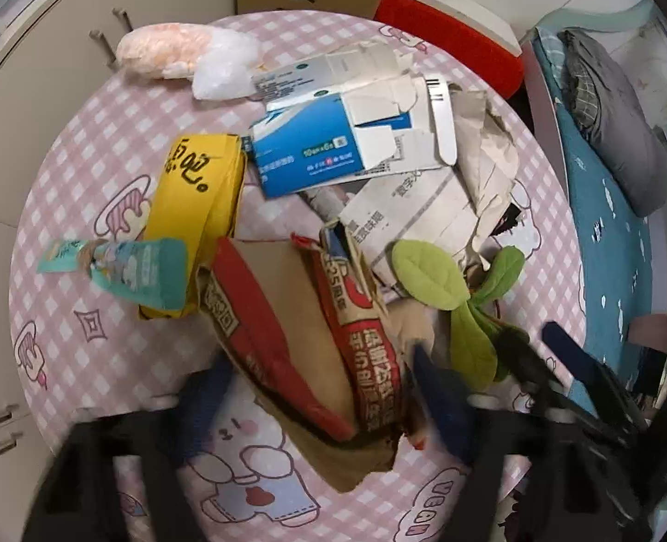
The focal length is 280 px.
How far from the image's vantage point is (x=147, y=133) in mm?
153

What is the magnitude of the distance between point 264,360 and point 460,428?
6.1 cm

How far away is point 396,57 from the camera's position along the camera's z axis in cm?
13.0

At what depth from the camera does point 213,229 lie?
0.12 m

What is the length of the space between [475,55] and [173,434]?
1.45 metres

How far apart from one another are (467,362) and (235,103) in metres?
0.24

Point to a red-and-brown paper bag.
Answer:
(300, 351)

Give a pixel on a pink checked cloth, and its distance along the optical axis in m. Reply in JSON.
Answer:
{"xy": [88, 184], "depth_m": 0.140}

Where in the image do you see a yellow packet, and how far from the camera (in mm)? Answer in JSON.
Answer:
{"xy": [200, 194], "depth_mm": 116}

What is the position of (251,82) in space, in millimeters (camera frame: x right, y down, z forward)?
(-54, -127, 154)

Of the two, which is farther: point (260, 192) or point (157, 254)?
point (260, 192)

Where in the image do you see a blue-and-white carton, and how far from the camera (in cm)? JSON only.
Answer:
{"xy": [319, 147], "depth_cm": 14.1}

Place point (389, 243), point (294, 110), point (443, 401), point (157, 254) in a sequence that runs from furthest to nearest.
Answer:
point (389, 243) → point (294, 110) → point (157, 254) → point (443, 401)

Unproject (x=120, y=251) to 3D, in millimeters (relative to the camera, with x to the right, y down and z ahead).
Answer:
(-98, -9, 104)

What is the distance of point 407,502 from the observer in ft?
0.55

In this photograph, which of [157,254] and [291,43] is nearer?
[157,254]

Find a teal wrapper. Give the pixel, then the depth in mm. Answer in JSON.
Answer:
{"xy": [134, 268], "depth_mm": 101}

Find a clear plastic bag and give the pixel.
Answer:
(223,65)

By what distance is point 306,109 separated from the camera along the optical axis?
135 millimetres

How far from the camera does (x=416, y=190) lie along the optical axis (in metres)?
0.16

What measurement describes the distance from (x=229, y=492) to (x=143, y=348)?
0.12 meters

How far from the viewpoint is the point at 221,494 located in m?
0.14

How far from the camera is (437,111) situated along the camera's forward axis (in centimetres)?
13.0
